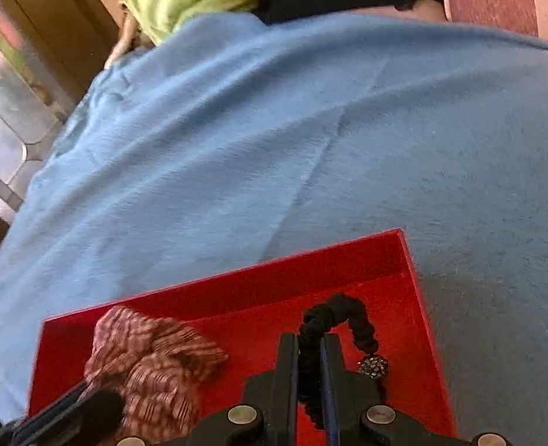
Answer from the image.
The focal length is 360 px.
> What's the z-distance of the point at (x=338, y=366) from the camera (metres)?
0.098 metres from the camera.
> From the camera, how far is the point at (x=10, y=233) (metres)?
Roughly 0.404 metres from the viewpoint.
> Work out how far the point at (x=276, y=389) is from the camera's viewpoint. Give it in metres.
About 0.089 metres.
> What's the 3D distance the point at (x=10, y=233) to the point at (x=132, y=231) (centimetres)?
About 28.7 centimetres, straight-line.
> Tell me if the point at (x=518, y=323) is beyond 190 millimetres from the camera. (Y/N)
N
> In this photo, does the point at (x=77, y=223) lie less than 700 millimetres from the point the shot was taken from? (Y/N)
Y
